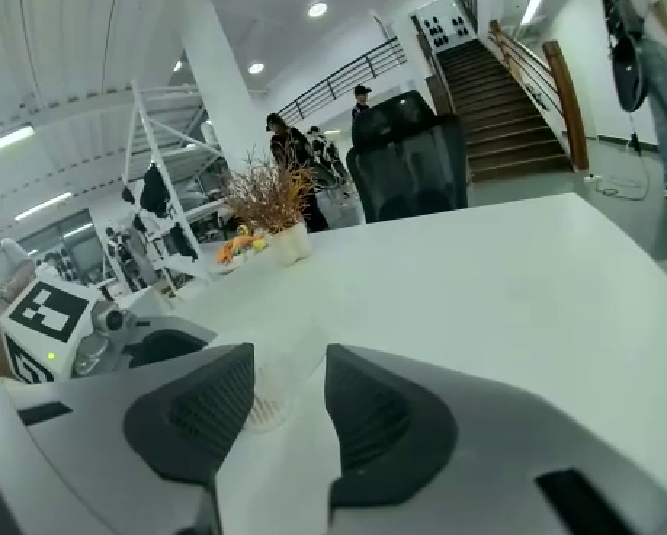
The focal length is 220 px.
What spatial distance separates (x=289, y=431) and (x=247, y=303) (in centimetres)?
28.2

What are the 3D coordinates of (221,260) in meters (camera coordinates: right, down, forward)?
(-0.654, -0.027, 1.187)

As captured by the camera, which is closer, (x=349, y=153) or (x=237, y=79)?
(x=349, y=153)

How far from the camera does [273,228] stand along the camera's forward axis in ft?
1.531

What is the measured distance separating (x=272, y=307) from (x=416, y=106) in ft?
2.804

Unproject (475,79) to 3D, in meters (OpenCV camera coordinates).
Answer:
(2.650, -3.099, 2.772)

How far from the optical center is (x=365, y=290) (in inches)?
12.96

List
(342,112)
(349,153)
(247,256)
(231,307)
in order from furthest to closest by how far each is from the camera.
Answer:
(342,112)
(247,256)
(349,153)
(231,307)

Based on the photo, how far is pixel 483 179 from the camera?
89.65 inches

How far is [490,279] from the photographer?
249 millimetres

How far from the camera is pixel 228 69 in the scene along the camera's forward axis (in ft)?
3.336

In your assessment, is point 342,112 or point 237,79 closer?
point 237,79

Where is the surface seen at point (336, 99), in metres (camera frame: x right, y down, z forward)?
(0.259, -4.923, 5.440)

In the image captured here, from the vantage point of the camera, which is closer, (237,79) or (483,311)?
(483,311)

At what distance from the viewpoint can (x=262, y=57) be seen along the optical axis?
4.544 meters

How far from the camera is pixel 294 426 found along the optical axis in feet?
0.553

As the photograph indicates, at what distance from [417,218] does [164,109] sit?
180.2 cm

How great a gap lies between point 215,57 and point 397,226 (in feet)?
5.344

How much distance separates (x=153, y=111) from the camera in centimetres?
97.6

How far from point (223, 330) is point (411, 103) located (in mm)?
944

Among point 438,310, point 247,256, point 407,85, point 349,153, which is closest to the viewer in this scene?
point 438,310

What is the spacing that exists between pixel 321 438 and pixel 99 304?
22.1 centimetres

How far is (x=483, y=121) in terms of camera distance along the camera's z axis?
2402 mm
